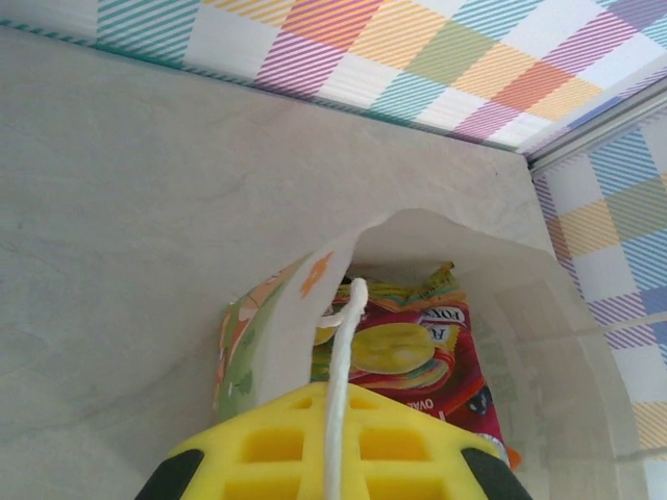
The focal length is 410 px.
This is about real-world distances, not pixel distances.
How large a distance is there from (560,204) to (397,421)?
86.2 centimetres

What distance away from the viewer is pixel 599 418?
240 millimetres

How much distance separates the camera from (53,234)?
34.4 centimetres

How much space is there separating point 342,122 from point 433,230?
1.236 ft

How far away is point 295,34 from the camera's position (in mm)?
457

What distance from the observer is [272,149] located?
48.9cm

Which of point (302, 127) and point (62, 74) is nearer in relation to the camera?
point (62, 74)

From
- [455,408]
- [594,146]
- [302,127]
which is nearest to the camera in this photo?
[455,408]

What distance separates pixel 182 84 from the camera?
17.92 inches

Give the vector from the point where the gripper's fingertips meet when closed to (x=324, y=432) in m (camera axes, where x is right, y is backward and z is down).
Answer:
(-0.001, 0.025, -0.005)

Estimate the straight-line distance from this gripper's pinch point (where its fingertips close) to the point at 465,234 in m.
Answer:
0.17

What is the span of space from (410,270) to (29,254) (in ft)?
1.00

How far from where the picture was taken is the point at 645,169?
0.68 m

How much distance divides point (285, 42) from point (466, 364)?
1.322 ft

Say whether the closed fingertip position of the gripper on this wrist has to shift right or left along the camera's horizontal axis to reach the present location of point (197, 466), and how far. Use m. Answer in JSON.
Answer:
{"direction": "left", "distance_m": 0.020}

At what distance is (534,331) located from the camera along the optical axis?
26.6 centimetres

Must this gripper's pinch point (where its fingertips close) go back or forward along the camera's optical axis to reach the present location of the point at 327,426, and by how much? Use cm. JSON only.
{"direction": "back", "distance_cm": 2.3}

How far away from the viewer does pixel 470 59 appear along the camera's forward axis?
536 mm

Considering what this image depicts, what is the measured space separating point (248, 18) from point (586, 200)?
0.67 meters

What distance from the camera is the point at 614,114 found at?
0.70 m

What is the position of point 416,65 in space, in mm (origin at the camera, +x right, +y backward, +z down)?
(115, -529, -243)

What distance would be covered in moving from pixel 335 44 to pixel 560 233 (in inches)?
23.14

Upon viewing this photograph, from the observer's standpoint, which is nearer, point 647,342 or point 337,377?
point 337,377

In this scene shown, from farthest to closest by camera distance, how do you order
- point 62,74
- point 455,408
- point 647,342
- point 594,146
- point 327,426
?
1. point 594,146
2. point 647,342
3. point 62,74
4. point 455,408
5. point 327,426

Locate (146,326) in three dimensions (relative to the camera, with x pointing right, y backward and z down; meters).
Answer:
(-0.159, -0.357, 0.066)

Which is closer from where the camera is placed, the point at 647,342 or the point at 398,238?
the point at 398,238

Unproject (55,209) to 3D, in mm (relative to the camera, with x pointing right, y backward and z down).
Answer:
(-235, -350, -36)
